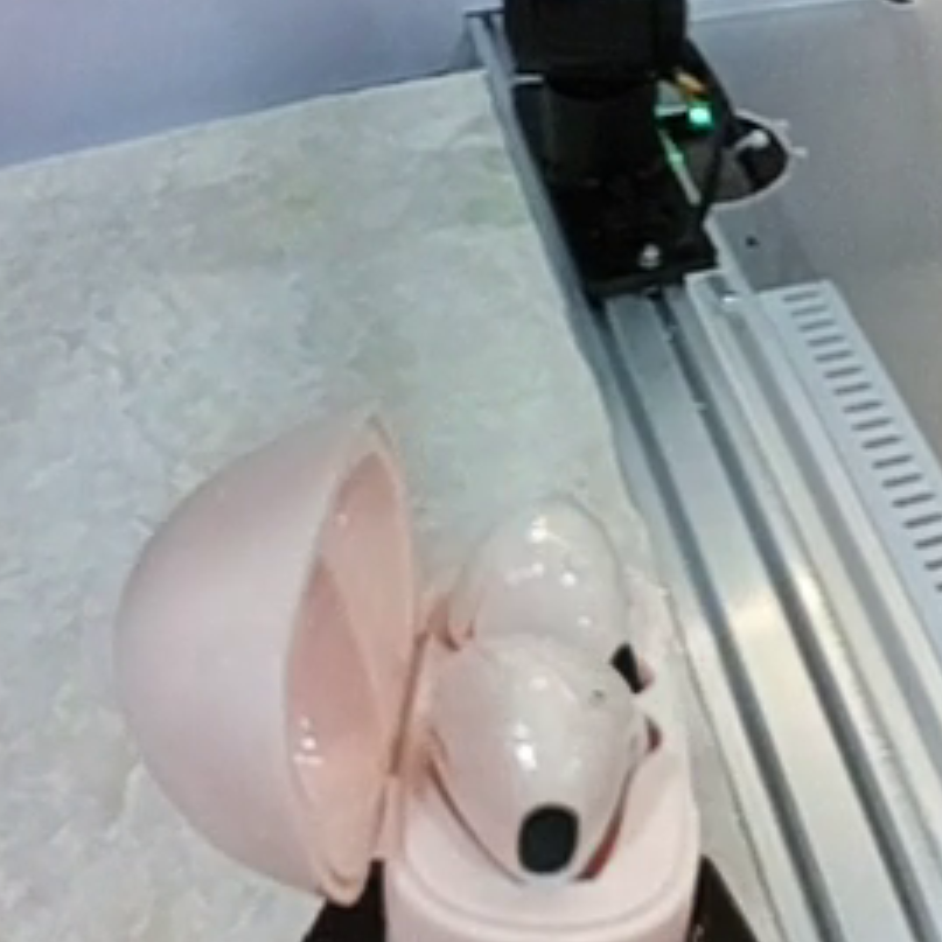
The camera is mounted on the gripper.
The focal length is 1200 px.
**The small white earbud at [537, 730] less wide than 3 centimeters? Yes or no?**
Yes

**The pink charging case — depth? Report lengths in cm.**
Looks like 7.0 centimeters.

